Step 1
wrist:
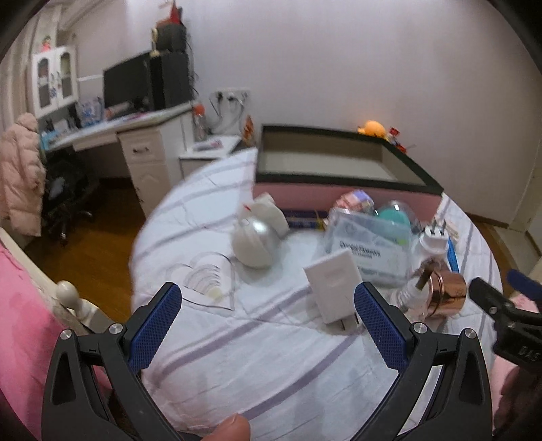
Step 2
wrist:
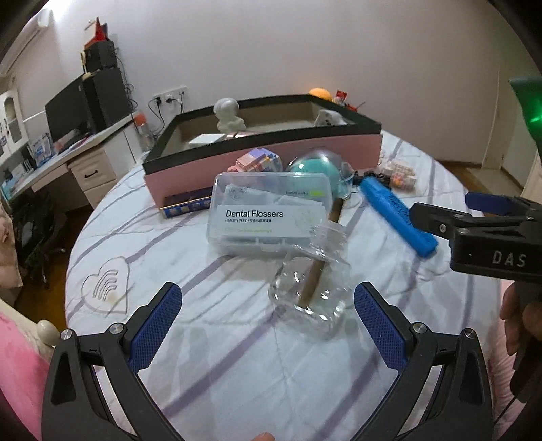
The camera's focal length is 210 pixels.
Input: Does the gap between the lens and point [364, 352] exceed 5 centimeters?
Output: Yes
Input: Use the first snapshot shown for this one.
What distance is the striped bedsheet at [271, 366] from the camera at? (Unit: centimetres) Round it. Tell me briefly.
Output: Close to 12 centimeters.
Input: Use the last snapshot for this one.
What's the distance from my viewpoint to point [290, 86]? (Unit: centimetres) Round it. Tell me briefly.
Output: Estimated at 116 centimeters.
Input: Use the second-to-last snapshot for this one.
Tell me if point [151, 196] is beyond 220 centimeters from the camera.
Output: No
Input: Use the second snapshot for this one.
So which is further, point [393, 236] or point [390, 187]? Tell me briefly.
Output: My answer is point [390, 187].
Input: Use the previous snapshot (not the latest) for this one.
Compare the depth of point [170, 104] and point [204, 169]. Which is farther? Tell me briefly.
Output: Point [170, 104], I'd say.
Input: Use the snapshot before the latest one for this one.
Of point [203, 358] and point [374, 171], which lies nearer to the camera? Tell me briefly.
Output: Point [203, 358] is closer to the camera.
